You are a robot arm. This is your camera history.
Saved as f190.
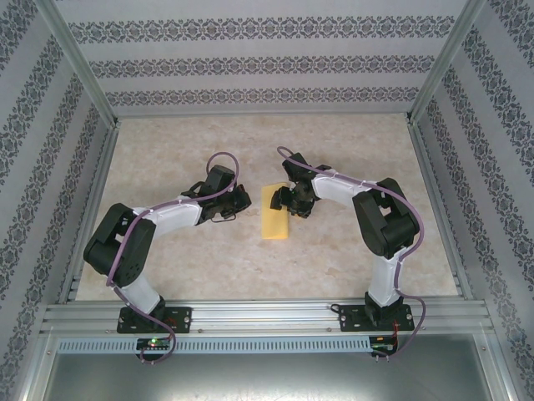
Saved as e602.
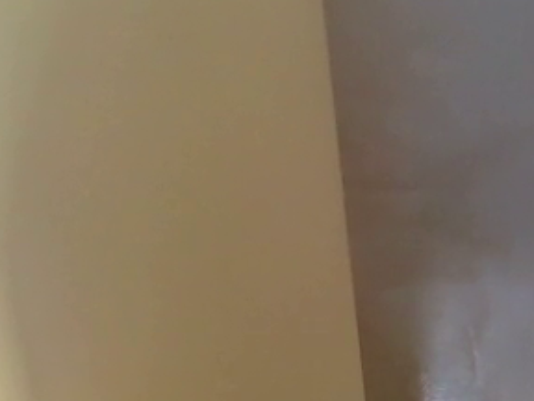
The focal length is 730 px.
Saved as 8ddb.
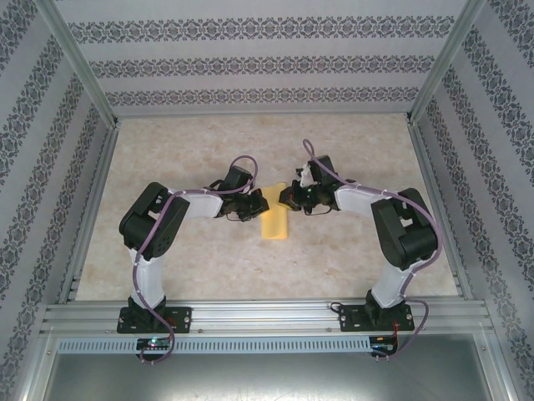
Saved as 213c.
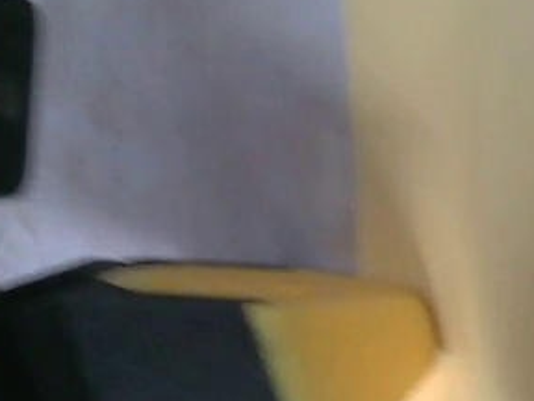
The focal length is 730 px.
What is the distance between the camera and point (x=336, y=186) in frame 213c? roughly 16.3 centimetres
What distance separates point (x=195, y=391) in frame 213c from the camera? roughly 12.4 centimetres
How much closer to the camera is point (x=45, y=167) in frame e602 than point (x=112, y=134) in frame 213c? 16.0 centimetres
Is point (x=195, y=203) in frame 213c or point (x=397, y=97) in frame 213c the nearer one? point (x=397, y=97) in frame 213c
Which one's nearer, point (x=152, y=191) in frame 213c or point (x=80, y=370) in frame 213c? point (x=80, y=370) in frame 213c
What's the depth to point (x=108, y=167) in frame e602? roughly 9.0 centimetres
